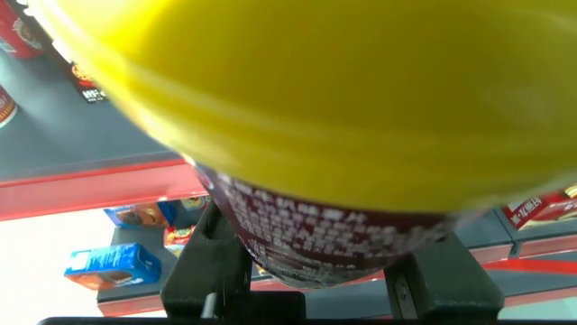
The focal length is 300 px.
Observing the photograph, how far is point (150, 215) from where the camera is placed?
1.815ft

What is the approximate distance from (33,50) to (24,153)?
0.497 feet

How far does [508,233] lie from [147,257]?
0.711m

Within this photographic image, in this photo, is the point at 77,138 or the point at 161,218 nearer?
the point at 77,138

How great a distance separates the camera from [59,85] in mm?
317

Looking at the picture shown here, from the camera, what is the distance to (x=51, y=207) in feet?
0.887

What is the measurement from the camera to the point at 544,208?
51.7 centimetres

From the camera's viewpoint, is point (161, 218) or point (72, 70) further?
point (161, 218)

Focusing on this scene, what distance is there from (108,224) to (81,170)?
38.7 cm

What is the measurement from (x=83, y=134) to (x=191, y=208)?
315mm

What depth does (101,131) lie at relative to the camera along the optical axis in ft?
0.917

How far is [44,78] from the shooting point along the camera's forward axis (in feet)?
1.062

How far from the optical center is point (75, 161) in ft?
0.855

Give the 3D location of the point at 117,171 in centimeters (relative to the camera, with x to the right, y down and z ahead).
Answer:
(-14.8, 0.4, 25.6)

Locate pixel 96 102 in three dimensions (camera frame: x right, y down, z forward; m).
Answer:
(-0.196, -0.065, 0.301)

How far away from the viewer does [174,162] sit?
10.19 inches

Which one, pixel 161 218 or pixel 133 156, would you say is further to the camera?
pixel 161 218
